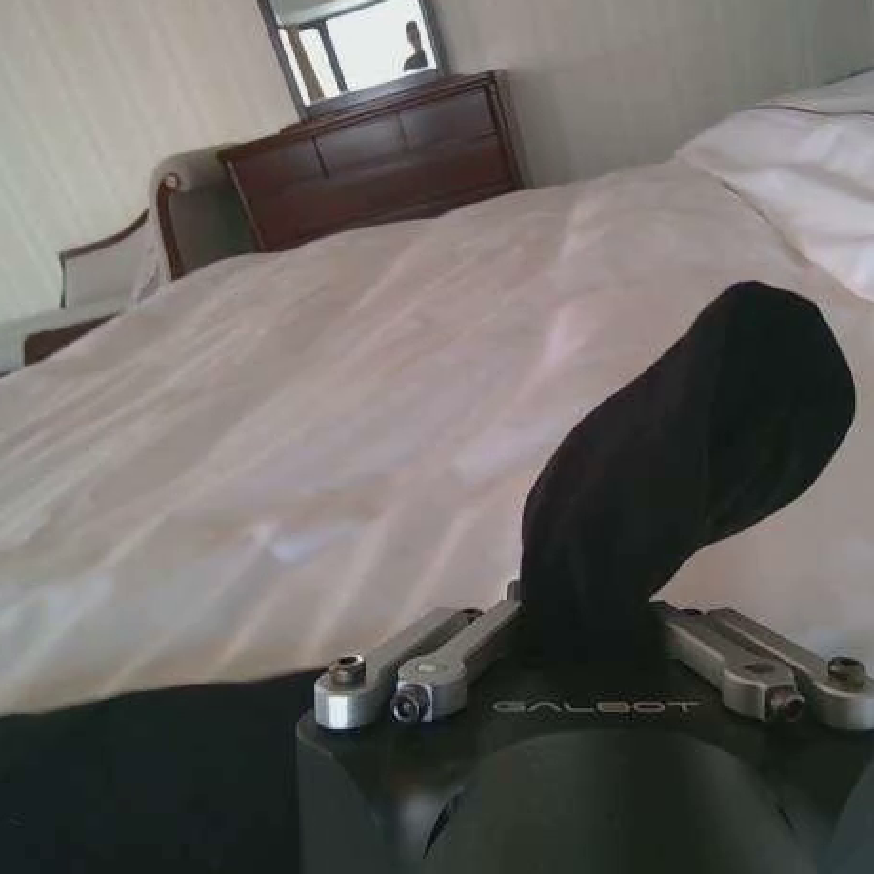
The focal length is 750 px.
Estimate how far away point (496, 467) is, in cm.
48.0
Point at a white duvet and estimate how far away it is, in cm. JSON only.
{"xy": [286, 459], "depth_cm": 56.0}
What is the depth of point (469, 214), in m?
1.405
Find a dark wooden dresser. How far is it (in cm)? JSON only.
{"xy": [421, 151], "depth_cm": 293.4}
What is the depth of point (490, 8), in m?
3.148
